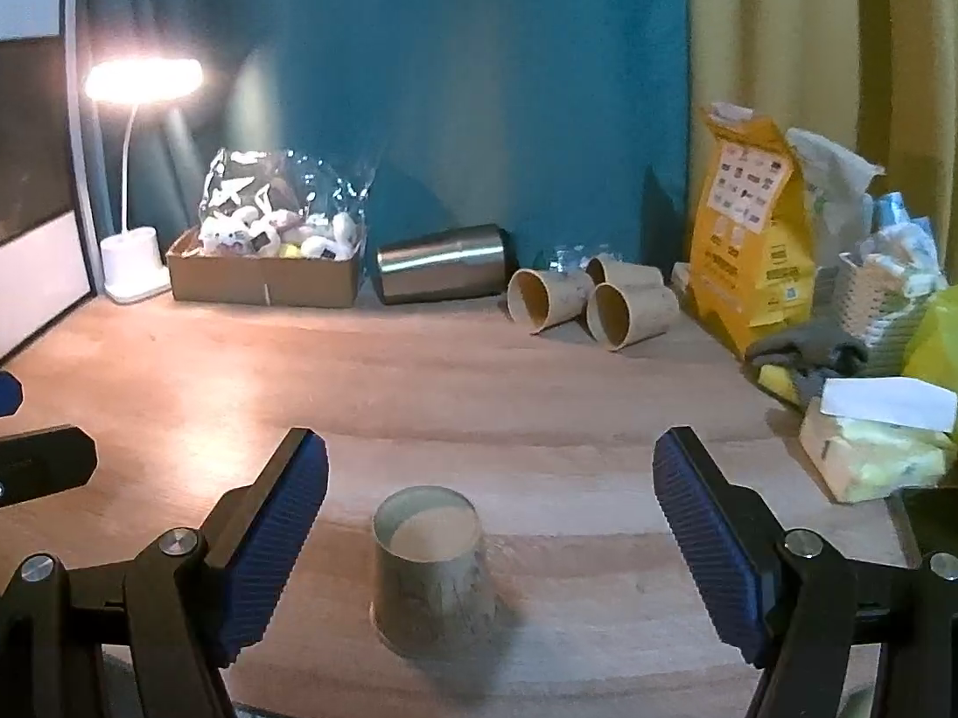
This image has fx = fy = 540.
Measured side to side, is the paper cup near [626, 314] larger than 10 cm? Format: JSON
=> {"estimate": false}
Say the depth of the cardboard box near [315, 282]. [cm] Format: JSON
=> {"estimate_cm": 63.0}
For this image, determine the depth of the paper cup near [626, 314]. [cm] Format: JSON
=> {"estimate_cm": 58.4}
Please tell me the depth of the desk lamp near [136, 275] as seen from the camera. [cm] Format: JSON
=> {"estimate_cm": 64.2}
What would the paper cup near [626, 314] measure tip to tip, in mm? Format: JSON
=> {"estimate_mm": 100}
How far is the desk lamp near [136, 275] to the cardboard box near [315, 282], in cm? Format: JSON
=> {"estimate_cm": 28.7}
